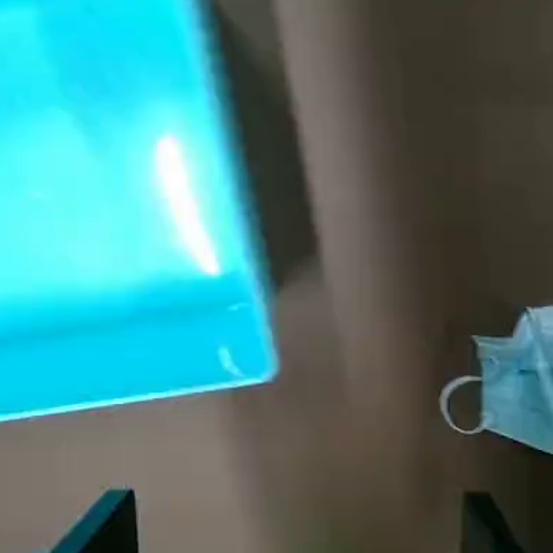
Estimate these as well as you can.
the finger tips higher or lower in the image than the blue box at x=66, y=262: lower
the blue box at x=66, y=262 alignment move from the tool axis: left by 193 mm, then up by 60 mm
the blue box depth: 410 mm
